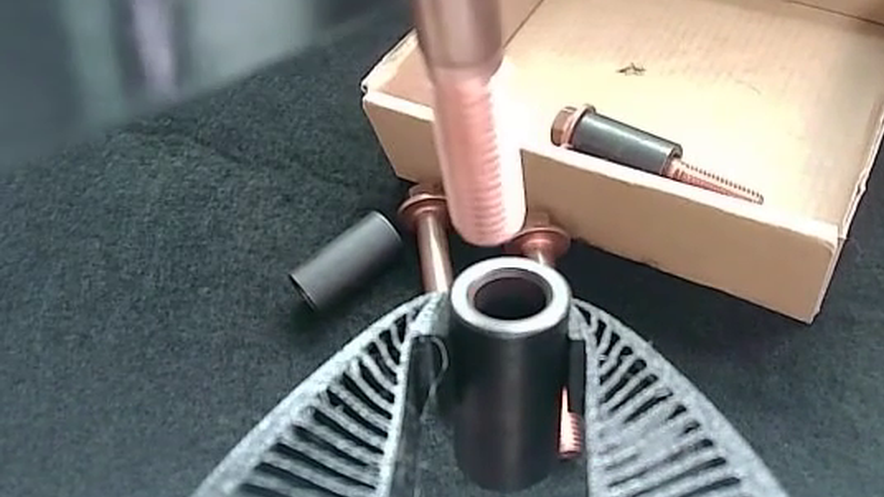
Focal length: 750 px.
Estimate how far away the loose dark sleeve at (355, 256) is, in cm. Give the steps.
Real span ~ 3.8 cm
Endpoints: (304, 297), (395, 226)
Span in pixels = sqrt((395 - 304)**2 + (297 - 226)**2) = 115 px
Depth = focal length * real span / span in pixels = 750 * 3.8 / 115 = 24.8 cm
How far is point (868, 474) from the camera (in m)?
0.198
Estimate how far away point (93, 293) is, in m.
0.269
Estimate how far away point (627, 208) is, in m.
0.225
